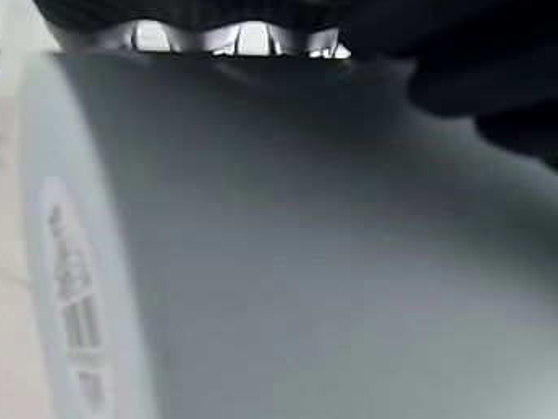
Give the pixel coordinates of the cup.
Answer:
(290, 337)

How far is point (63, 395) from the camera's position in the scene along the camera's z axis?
10.1 cm

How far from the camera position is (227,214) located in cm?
6.9

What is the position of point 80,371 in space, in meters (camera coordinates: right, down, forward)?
(-0.037, 0.029, 0.089)

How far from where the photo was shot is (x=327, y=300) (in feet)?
0.23

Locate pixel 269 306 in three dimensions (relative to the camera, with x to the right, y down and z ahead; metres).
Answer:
(-0.002, 0.013, 0.068)

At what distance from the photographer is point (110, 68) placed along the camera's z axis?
75 millimetres

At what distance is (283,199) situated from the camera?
0.236ft

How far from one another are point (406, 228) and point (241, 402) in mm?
35

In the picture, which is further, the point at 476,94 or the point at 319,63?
the point at 319,63

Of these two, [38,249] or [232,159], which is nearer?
[232,159]

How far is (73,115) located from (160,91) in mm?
12

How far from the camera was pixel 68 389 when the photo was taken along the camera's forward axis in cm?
9.7

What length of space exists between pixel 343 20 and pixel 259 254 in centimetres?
3.2

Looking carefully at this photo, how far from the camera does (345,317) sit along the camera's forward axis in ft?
0.23

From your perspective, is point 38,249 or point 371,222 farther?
point 38,249

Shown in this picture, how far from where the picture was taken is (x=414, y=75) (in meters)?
0.07

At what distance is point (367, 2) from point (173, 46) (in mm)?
49
